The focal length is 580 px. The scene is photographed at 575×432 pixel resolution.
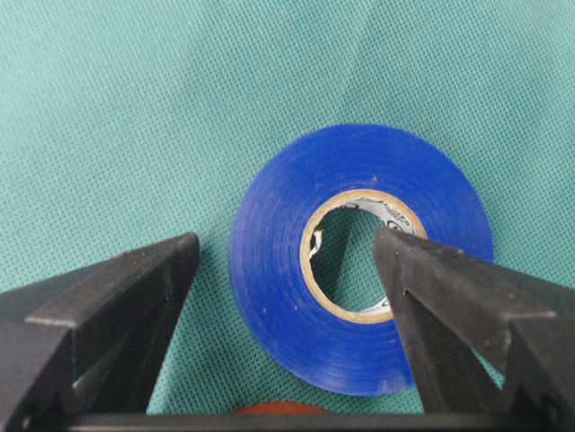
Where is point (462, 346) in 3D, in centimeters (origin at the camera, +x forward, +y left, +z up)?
(9.4, -2.9, -2.0)

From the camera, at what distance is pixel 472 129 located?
185 mm

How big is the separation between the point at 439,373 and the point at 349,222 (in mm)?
65

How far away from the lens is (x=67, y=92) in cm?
16.8

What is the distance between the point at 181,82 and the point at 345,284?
77 mm

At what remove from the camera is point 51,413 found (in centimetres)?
8.0

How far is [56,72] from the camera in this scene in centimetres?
16.8

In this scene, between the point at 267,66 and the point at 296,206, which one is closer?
the point at 296,206

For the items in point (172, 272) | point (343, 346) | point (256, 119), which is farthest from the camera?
point (256, 119)

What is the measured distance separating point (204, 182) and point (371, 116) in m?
0.055

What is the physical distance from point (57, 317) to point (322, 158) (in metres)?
0.088

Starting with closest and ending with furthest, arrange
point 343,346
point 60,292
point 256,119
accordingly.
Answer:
point 60,292 < point 343,346 < point 256,119

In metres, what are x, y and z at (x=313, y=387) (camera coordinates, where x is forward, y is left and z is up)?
(0.169, -0.008, -0.047)

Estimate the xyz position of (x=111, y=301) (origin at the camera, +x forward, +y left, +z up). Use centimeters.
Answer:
(9.9, 2.9, -1.3)

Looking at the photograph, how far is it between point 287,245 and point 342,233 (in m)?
0.027

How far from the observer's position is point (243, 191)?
6.79 inches

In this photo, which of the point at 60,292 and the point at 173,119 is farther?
the point at 173,119

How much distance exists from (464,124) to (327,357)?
0.087m

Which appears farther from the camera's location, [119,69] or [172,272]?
[119,69]

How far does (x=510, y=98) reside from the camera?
0.188 metres

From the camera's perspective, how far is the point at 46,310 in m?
0.091

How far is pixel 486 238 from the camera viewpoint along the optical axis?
0.162 meters

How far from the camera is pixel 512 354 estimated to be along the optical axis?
3.18 inches
